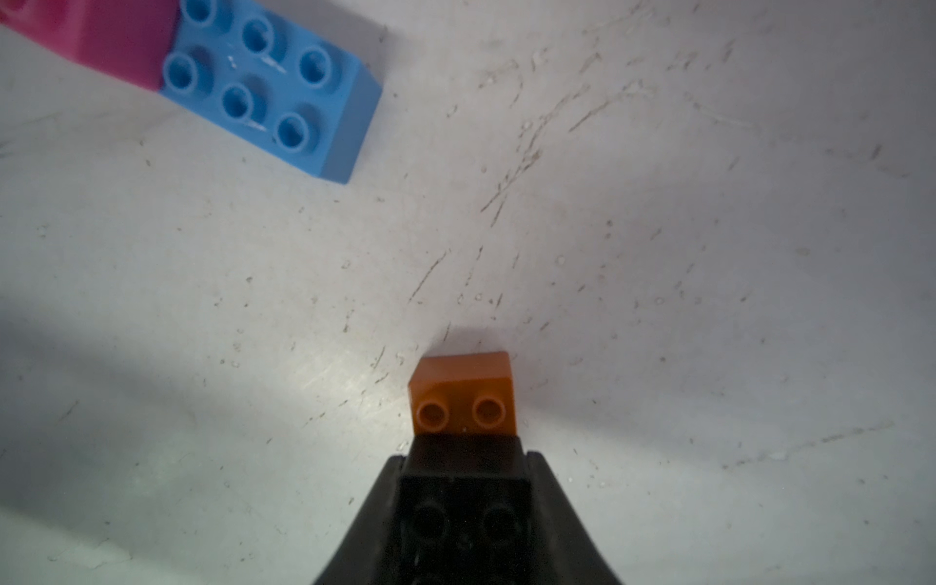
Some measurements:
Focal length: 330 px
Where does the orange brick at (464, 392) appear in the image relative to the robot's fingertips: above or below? above
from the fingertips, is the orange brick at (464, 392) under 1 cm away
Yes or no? no
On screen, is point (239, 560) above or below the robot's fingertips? below
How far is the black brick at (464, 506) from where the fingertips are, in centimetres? 1.7
